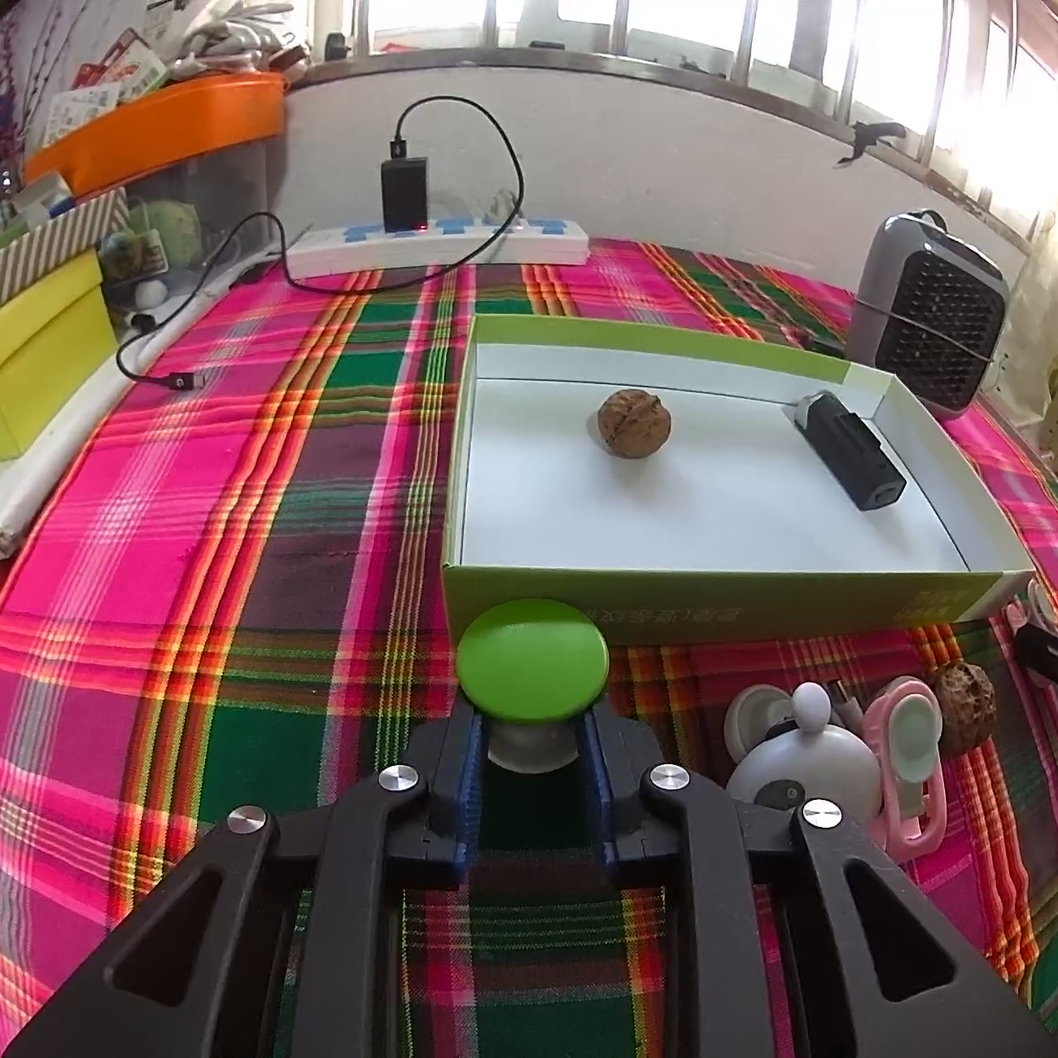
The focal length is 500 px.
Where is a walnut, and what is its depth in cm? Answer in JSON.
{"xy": [632, 417], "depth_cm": 18.2}
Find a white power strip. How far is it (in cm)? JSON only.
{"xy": [360, 247], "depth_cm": 33.2}
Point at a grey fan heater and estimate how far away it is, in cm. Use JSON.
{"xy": [917, 288], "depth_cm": 20.7}
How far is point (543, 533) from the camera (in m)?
0.169
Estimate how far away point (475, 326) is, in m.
0.204
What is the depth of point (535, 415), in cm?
21.2
